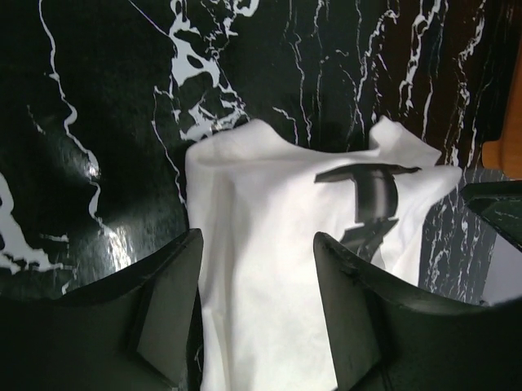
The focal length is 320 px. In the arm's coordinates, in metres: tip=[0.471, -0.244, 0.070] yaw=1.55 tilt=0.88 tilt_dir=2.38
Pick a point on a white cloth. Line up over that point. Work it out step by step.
White cloth: at (258, 207)
Where the gripper would land: (214, 217)
Error right in the picture ≈ 0.017 m
Error up in the picture ≈ 0.008 m
Picture right, in the arm's axes = (cos(yaw), sin(yaw)) = (cos(1.55), sin(1.55)) = (0.021, 1.000)
Picture up, in the arm's axes = (-sin(yaw), cos(yaw)) = (-1.000, 0.021)
Move = error right × picture right + error up × picture up = 0.017 × (0.021, 1.000) + 0.008 × (-1.000, 0.021) = (-0.008, 0.017) m
Target = tip + move = (0.471, -0.244) + (-0.008, 0.017) = (0.463, -0.227) m
Length of the move = √((-0.008)² + 0.017²) = 0.019 m
Already lined up (within 0.02 m)? 0.019 < 0.02, so yes
